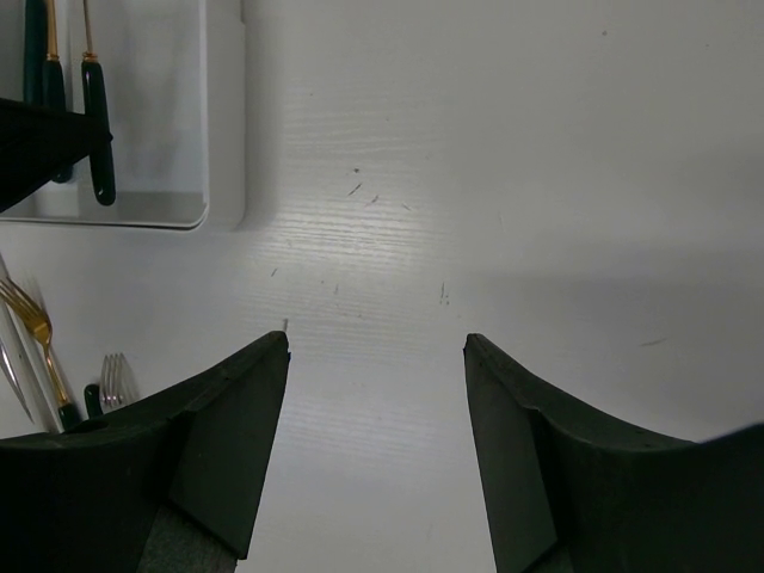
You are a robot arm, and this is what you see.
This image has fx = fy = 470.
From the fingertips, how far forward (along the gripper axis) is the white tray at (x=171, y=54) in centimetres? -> The white tray at (x=171, y=54): 23.8 cm.
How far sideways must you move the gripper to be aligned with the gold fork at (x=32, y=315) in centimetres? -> Just about 29.1 cm left.
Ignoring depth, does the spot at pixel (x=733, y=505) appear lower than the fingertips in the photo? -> Yes.
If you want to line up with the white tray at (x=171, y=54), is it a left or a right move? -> Left, judging by the image.
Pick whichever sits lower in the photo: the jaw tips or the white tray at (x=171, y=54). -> In the photo, the jaw tips appear lower than the white tray at (x=171, y=54).
